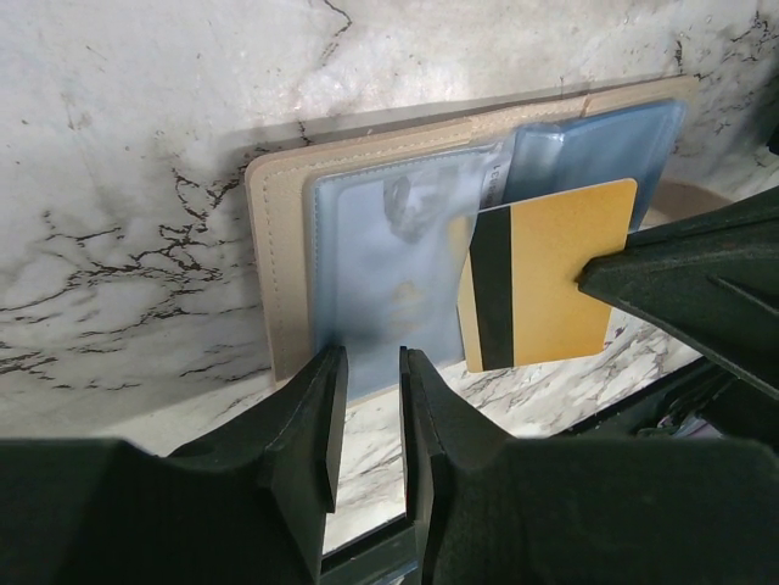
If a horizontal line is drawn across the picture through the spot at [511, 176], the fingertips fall below it.
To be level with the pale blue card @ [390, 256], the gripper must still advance 0.014 m.
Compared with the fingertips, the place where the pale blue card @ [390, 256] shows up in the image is higher.
